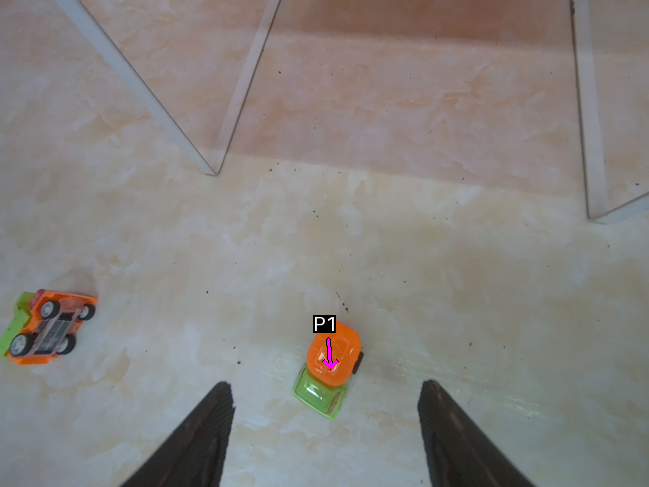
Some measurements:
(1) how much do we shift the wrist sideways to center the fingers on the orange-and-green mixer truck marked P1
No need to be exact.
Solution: right by 4 mm
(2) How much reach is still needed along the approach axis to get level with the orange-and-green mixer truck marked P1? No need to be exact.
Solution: 42 mm
